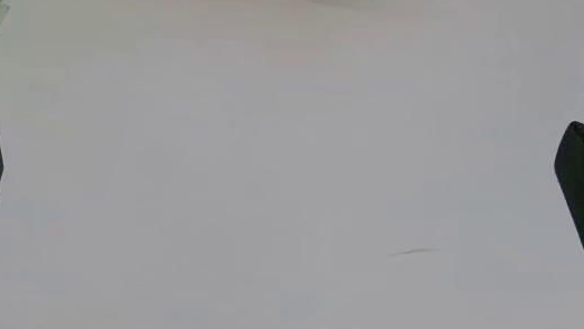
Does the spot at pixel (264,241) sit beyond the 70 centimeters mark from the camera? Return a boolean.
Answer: False
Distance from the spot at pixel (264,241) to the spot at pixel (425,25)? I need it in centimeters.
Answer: Roughly 24.2 centimeters.
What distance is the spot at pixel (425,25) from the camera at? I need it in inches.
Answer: Roughly 18.3 inches.
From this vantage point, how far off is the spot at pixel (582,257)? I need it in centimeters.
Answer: Roughly 31.9 centimeters.
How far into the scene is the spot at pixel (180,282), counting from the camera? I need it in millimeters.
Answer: Roughly 245 millimeters.
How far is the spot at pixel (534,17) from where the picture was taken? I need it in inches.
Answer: Roughly 20.6 inches.
